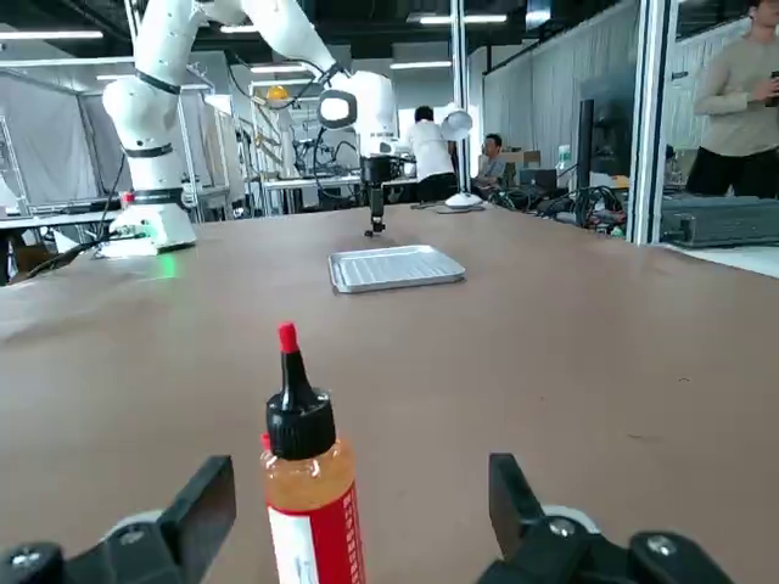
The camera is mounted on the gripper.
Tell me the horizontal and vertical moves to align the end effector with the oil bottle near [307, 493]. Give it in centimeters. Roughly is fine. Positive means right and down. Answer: -2, 1
